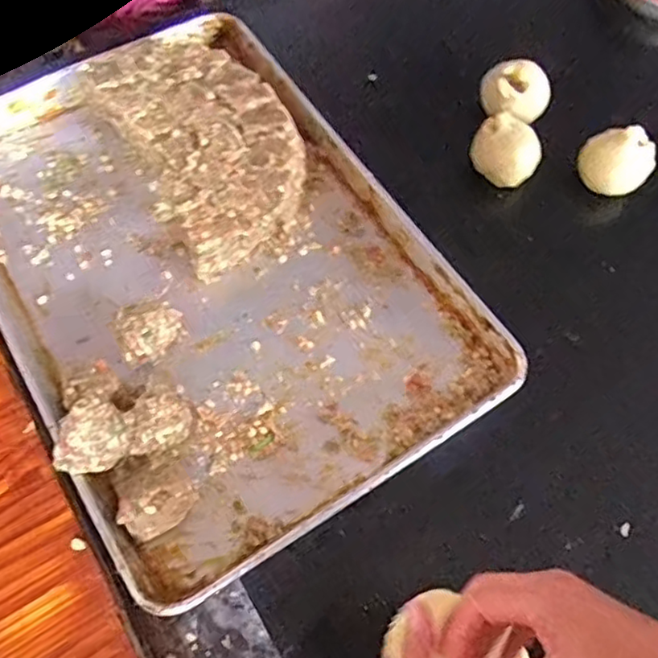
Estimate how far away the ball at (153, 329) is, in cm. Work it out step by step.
Edge pixels: (113, 329), (184, 329)
True size ≈ 7.0 cm
Size in pixels = 184 − 113 = 71 px
Focal length ≈ 620 px
Depth = focal length × true size / size in pixels = 620 × 7.0 / 71 = 61.1 cm
